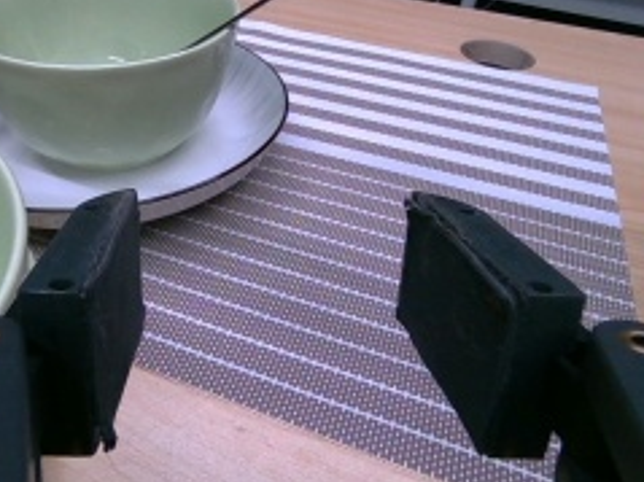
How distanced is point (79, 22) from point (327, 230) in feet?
0.55

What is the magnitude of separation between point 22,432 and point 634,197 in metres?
0.31

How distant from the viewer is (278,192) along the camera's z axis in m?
0.27

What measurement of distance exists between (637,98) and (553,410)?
37.3 cm

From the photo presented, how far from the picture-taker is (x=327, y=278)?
0.774ft

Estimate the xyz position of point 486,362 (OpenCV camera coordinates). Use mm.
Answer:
(21, 16, 81)

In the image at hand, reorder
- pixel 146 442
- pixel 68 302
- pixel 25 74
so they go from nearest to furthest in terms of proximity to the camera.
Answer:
pixel 68 302, pixel 146 442, pixel 25 74

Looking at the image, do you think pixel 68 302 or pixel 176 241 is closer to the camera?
pixel 68 302

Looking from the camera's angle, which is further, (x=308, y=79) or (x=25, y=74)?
(x=308, y=79)

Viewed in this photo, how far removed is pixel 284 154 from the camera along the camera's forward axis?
0.30 meters

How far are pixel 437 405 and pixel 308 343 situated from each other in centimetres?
4.6

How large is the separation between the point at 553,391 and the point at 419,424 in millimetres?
122

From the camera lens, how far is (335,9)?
1.515 feet

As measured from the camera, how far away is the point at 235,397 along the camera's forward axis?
18.9cm

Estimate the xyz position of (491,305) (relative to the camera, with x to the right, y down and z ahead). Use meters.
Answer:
(0.021, 0.008, 0.079)

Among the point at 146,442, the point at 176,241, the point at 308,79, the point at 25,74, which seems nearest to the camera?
the point at 146,442

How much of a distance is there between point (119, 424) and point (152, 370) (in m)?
0.02

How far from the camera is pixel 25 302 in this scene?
66 millimetres

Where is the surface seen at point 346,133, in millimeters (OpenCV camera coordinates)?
(12, -58, 320)

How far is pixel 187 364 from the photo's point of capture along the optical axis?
0.641ft

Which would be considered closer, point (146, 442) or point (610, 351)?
point (610, 351)

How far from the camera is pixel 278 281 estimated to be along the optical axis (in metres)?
0.23

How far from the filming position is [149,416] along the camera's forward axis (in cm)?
17.9
